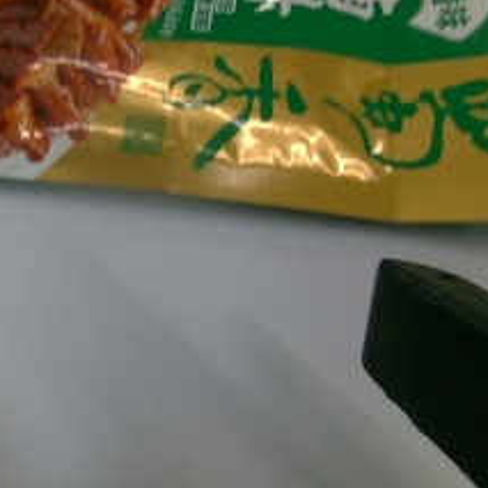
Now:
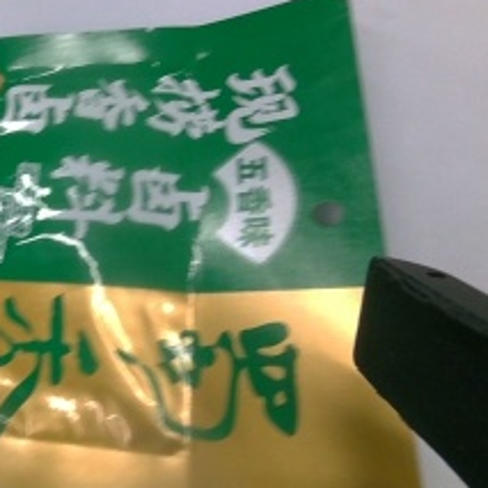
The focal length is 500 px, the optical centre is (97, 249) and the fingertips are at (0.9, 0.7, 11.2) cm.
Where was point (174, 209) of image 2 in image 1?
[368, 5]
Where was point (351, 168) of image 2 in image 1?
out of view
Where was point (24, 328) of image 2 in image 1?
[233, 78]
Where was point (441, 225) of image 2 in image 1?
out of view
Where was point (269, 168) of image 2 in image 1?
out of view
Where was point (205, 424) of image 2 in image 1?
[410, 158]
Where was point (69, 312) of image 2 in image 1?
[276, 68]
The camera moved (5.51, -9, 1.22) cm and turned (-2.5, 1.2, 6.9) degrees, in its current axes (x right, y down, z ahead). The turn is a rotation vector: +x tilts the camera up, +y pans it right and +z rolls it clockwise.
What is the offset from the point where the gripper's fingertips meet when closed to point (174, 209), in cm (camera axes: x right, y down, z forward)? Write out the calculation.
Same point in image 1: (368, 5)
Lens distortion: small
With the camera's turn undone = (368, 5) rotated by (2.5, -1.2, -6.9) degrees = (328, -51)
Parallax in y = -51 − 209 = -260 px
Pixels from centre = -51 − 249 = -300 px
Depth = (focal length × move down − pixels from centre × move ahead) ÷ parallax = (500 × (-9) − (-300) × 1.22) ÷ (-260) = (-4500 − (-366)) ÷ (-260) = -4134 ÷ (-260) = 15.9 cm
Right of the camera = (x − centre x) × depth ÷ focal length = (174 − 97) × 15.9 ÷ 500 = 2.4 cm
Down from the camera = (y − centre y) × depth ÷ focal length = (209 − 249) × 15.9 ÷ 500 = -1.3 cm
Offset = (right, down, depth) − fingertips = (2.4, -1.3, 15.9) − (0.9, 0.7, 11.2) = (1.5, -2.0, 4.7) cm
Would the fingertips close on that exact spot? no
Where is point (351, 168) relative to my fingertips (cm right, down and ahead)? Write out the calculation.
Same point in image 1: out of view, so can't triangulate
Depth ≈ 14.4 cm
Right of the camera = (x − centre x) × depth ÷ focal length = (351 − 97) × 14.4 ÷ 500 = 7.3 cm
Down from the camera = (y − centre y) × depth ÷ focal length = (168 − 249) × 14.4 ÷ 500 = -2.3 cm
Offset = (right, down, depth) − fingertips = (7.3, -2.3, 14.4) − (0.9, 0.7, 11.2) = (6.4, -3.0, 3.2) cm
Would the fingertips close on that exact spot? no
